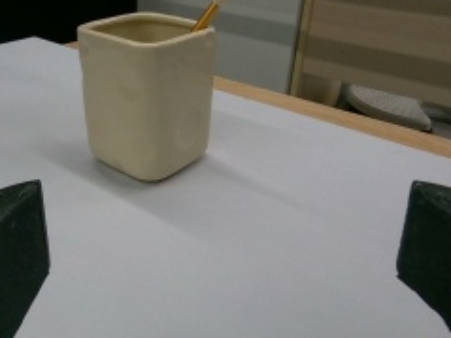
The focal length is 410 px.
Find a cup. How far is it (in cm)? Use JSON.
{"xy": [148, 93], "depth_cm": 26.8}
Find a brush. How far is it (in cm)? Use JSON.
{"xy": [214, 4], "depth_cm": 29.0}
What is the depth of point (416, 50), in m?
1.255
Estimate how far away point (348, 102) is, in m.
1.953
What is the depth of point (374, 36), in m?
1.312
